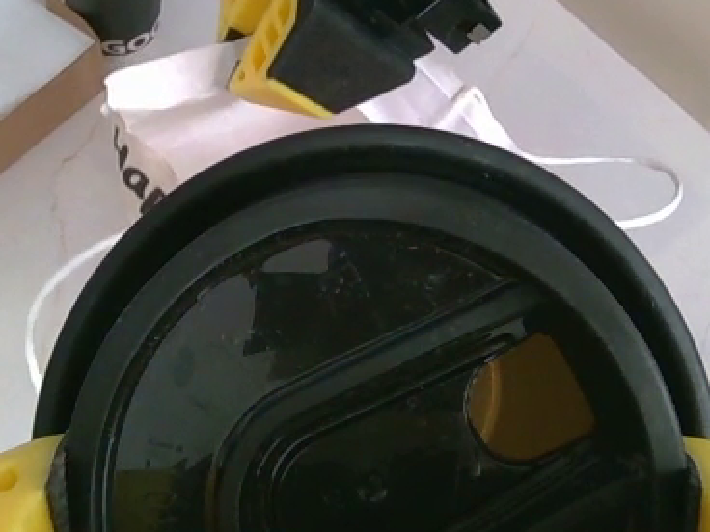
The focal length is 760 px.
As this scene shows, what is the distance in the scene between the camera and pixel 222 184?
9.9cm

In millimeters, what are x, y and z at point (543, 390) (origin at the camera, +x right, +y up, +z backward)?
(22, -15, -91)

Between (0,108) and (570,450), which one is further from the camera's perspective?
(0,108)

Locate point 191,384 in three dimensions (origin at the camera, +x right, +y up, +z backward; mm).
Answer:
(-19, -14, -90)

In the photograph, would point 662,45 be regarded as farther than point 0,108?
Yes

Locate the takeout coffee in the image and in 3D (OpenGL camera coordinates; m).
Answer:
(373, 417), at (0.002, -0.018, -0.091)

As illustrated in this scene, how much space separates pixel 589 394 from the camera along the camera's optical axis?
3.51 inches

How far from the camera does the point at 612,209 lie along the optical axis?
0.633 meters

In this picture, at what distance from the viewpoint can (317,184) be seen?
0.092 m

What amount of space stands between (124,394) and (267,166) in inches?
1.28

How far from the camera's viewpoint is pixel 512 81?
2.176 feet

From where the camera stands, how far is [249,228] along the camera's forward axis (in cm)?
8.9

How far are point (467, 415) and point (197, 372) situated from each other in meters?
0.032

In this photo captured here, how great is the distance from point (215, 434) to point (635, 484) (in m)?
0.047

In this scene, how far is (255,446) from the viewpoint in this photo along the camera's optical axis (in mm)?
89

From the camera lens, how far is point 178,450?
89 mm

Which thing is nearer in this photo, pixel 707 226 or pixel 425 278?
pixel 425 278

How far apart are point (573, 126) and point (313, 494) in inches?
24.35
